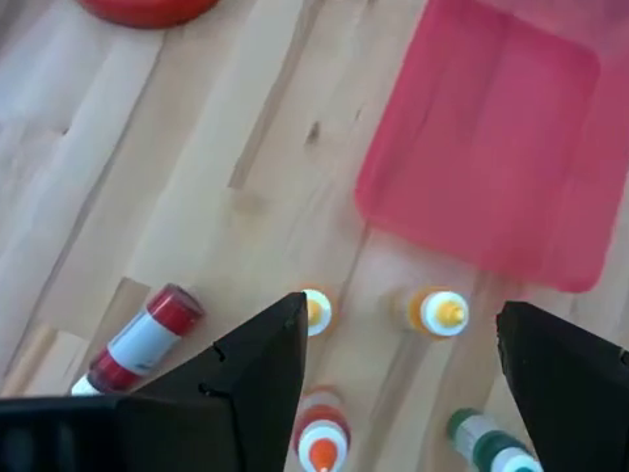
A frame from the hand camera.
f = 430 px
What distance lies between the orange-yellow cap located at 323,450 and the tips of the gripper in mm? Reply in plain English. Around 163 mm to the orange-yellow cap located at 323,450.
